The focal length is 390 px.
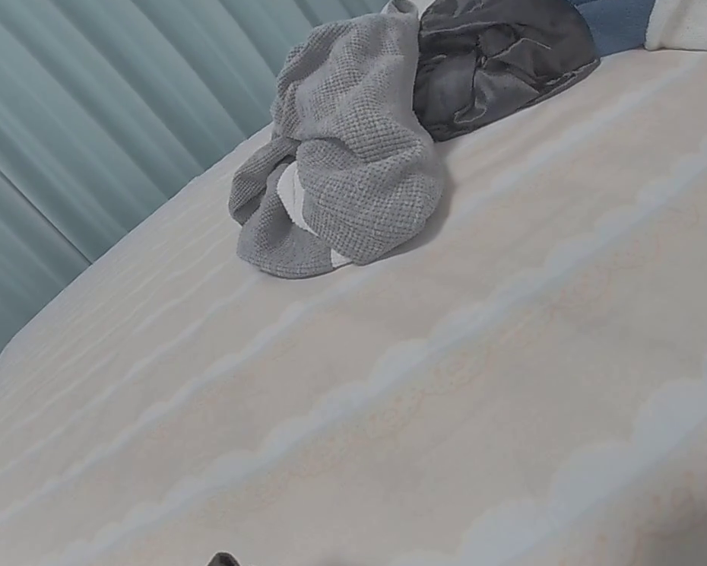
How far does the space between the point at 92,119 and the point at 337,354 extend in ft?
4.829

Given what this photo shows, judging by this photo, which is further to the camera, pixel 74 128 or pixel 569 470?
pixel 74 128

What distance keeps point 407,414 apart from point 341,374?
40mm

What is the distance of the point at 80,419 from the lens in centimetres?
26.2

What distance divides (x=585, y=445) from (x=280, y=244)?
0.730 feet

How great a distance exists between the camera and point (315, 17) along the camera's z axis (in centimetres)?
128.2

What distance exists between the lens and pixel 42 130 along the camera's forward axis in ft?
3.691

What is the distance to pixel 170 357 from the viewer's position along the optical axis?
0.858ft

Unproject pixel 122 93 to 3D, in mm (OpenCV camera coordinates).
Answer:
(-737, -702, 1182)

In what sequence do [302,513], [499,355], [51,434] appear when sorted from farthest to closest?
[51,434], [499,355], [302,513]

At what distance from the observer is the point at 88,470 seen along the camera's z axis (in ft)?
0.645

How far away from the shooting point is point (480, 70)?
0.993 ft

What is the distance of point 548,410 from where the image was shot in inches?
4.64

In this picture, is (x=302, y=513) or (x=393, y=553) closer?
(x=393, y=553)

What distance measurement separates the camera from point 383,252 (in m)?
0.226

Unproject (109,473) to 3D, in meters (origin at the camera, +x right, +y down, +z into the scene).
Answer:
(-0.144, 0.112, 0.186)

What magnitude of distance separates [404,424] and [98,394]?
10.98 inches

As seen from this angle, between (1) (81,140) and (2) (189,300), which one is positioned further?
(1) (81,140)

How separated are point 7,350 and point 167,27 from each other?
1.218 metres

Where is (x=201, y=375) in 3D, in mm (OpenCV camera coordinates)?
(-91, 55, 222)

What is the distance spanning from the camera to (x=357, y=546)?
105mm

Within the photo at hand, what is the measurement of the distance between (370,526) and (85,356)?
419 millimetres

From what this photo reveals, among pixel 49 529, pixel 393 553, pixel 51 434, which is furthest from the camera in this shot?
pixel 51 434
